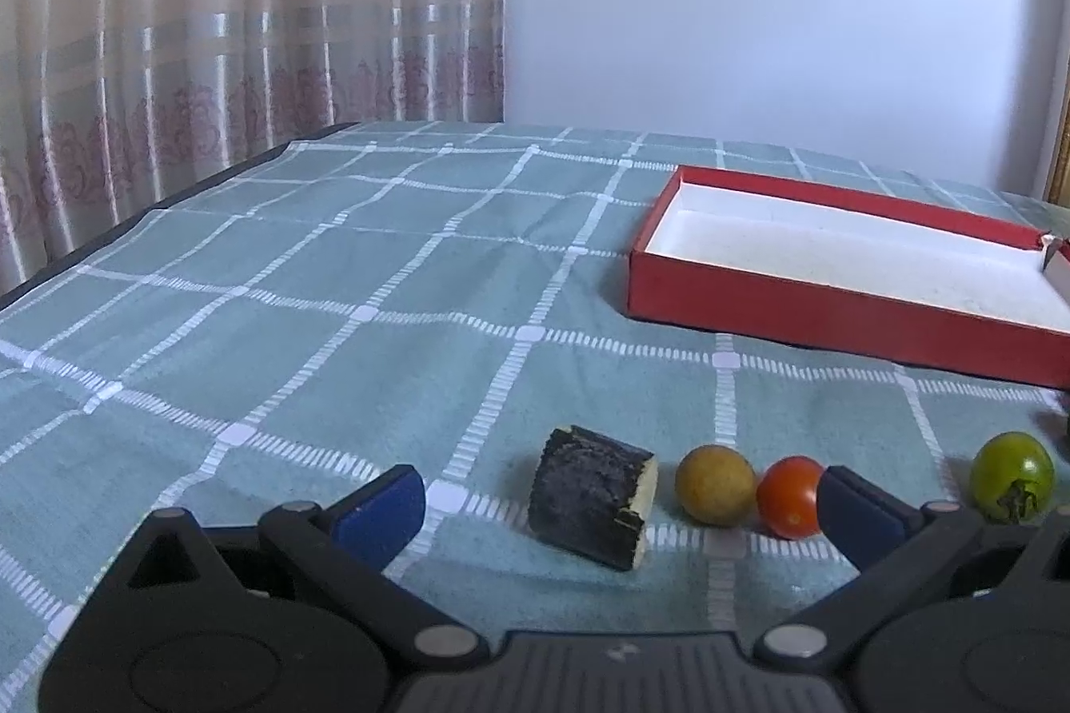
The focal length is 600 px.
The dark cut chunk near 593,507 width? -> I'd estimate 32 mm.
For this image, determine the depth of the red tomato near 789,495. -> 167 mm.
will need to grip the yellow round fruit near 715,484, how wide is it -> I'd estimate 25 mm.
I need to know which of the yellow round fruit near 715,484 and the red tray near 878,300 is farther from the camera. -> It would be the red tray.
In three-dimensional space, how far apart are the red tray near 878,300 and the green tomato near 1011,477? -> I'd say 106 mm.
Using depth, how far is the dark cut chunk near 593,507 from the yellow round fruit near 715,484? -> About 42 mm, straight-line.
